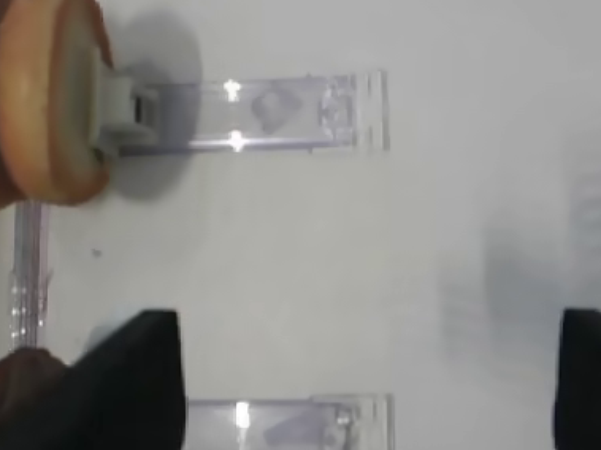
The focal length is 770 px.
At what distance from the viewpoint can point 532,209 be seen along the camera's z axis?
34.3 centimetres

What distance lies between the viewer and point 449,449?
34.5 cm

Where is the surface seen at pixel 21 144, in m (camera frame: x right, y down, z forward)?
(-0.100, -0.029, 0.290)

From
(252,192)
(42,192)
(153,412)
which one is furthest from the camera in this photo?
(252,192)

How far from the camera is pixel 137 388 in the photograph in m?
0.103

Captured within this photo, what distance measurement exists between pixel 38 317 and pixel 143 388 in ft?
0.981

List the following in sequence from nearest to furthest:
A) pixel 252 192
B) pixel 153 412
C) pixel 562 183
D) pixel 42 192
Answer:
1. pixel 153 412
2. pixel 42 192
3. pixel 562 183
4. pixel 252 192

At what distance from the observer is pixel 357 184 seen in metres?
0.358

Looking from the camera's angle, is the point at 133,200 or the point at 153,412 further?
the point at 133,200

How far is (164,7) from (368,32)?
10.1 cm

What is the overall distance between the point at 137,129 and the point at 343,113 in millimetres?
93

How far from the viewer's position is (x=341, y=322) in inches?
14.04

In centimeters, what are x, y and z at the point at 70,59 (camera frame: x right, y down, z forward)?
(-8.6, -6.3, 30.1)

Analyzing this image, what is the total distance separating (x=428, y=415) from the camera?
34.7cm

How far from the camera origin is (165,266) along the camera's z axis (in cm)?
37.4

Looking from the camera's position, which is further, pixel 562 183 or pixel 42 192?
pixel 562 183

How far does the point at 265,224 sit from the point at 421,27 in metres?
0.118

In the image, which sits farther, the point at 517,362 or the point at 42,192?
the point at 517,362

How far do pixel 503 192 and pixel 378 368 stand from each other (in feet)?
0.323

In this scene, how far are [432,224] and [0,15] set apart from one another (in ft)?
0.648

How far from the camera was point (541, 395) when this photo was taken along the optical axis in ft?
1.110

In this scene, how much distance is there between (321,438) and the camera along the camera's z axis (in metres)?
0.356

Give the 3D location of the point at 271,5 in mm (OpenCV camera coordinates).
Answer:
(-14, -105, 371)
